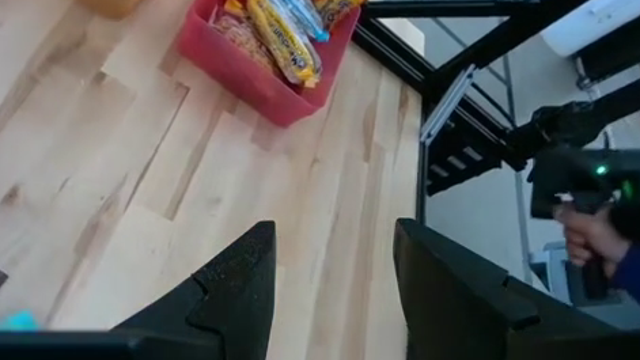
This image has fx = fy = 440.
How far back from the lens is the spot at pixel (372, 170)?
roughly 634 mm
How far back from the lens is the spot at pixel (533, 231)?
roughly 2648 mm
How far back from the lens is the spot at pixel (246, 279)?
roughly 73 mm
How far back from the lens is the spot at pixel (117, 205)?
roughly 389 mm
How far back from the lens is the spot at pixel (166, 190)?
roughly 424 mm
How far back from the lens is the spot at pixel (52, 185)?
roughly 361 mm
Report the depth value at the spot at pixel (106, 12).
roughly 454 mm
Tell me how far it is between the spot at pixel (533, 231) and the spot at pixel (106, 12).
roughly 2686 mm
